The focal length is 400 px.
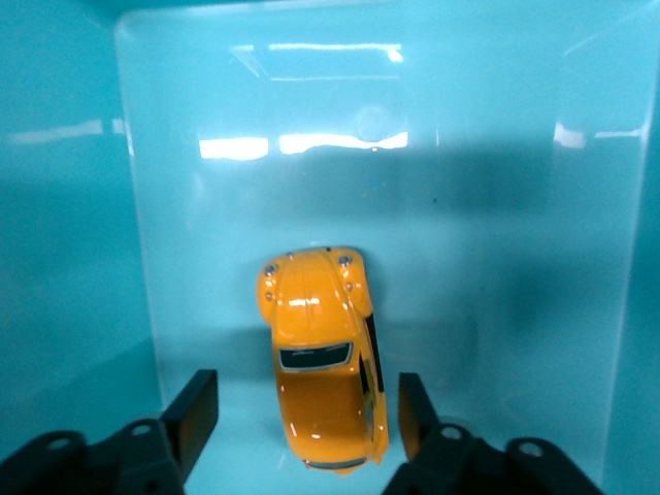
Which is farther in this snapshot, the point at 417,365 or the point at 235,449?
the point at 235,449

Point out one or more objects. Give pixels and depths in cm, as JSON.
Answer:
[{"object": "yellow beetle car", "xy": [323, 357], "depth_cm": 15.8}]

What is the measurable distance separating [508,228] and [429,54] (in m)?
0.082

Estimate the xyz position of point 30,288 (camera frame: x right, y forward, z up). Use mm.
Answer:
(-105, 138, -13)

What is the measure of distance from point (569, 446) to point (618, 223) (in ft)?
0.363

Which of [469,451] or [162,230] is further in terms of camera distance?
[162,230]

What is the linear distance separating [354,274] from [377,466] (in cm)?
11.3

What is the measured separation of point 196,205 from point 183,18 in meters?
0.081

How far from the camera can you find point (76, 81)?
0.514 ft

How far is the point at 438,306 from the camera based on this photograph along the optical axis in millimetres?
188

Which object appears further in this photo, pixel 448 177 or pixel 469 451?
pixel 448 177

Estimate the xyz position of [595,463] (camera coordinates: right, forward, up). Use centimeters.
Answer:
(12.9, 19.5, -10.4)

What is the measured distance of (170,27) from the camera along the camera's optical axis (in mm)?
173

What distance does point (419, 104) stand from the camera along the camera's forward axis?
170 millimetres

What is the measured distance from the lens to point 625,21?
0.510ft

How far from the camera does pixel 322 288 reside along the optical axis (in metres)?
0.164

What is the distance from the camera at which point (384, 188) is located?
7.05 inches

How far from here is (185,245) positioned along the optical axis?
0.194 meters
